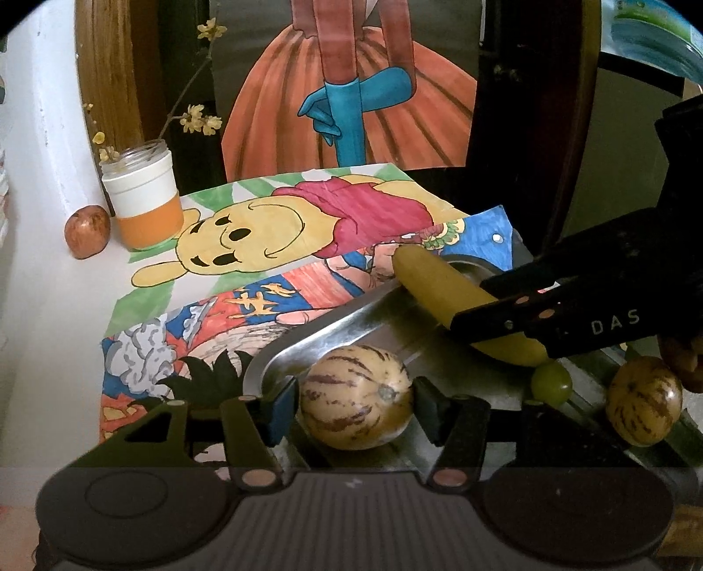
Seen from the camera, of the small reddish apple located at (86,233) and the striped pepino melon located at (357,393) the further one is the small reddish apple.
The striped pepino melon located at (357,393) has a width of 0.045 meters.
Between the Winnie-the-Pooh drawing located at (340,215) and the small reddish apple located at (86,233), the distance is 0.307 meters.
